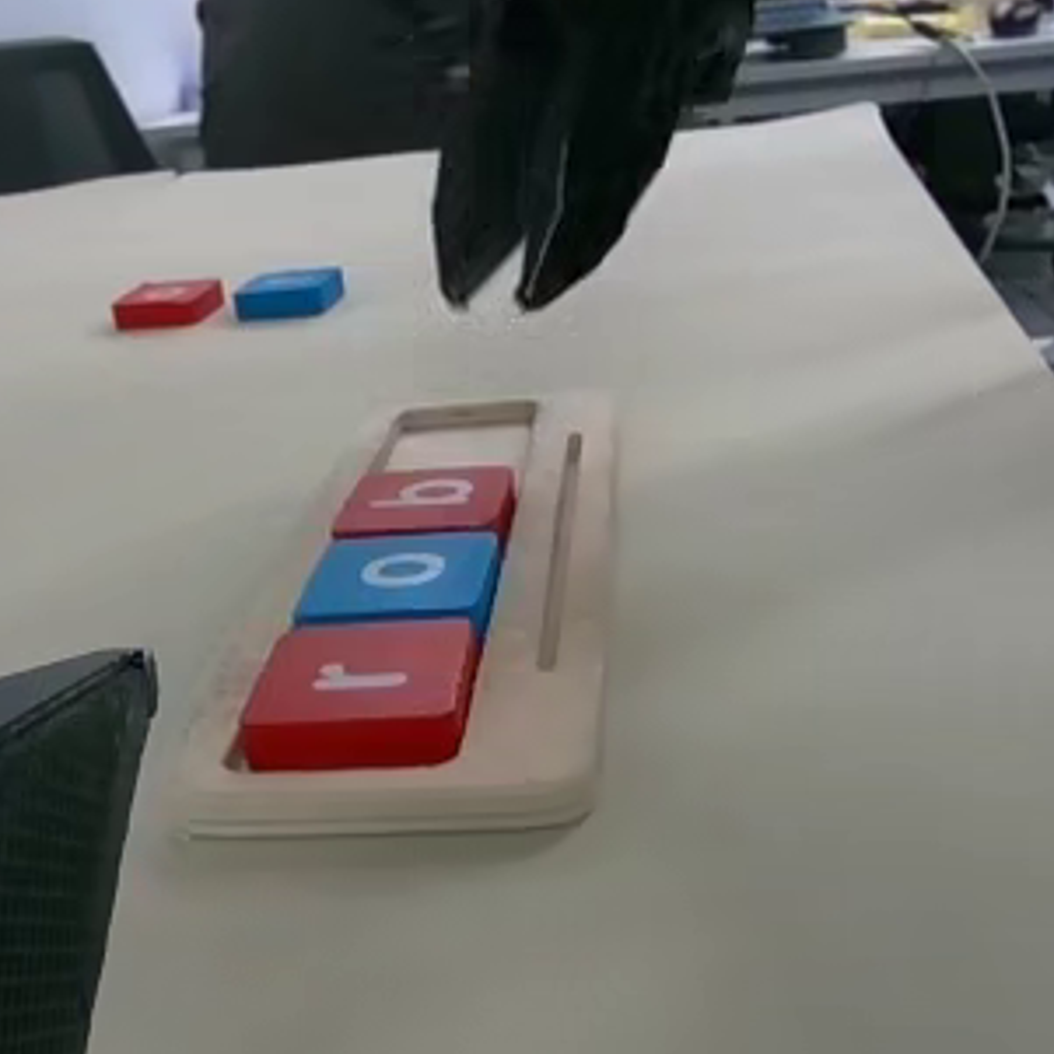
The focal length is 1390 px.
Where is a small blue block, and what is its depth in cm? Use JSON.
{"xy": [288, 292], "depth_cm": 45.4}
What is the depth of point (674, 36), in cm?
27.3
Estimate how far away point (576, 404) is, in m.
0.31
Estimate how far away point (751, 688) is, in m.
0.21
